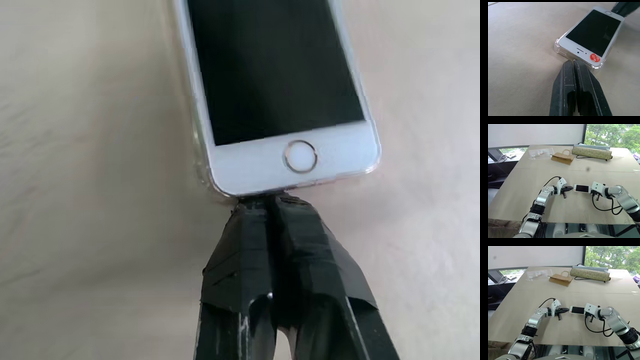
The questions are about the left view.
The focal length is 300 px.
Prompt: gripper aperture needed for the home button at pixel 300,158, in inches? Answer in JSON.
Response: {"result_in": 0.4}

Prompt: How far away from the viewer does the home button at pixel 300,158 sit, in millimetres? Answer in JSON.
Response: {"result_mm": 97}

